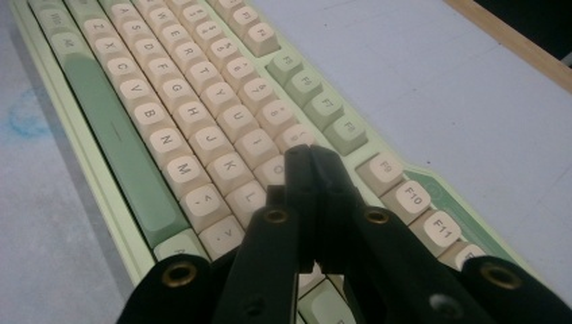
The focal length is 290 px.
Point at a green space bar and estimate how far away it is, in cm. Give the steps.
Position in the image: (154, 205)
Edges: (105, 155), (139, 136)
Size in pixels = sqrt((139 - 105)^2 + (155 - 136)^2) = 39 px
Physical size ≈ 1.7 cm
Distance from the camera = focal length * physical size / size in pixels = 290 * 1.7 / 39 = 12.6 cm
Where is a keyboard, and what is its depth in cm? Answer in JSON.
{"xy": [189, 95], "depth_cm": 16.0}
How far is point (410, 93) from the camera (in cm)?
24.1
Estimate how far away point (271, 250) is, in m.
0.06
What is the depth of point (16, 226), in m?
0.14
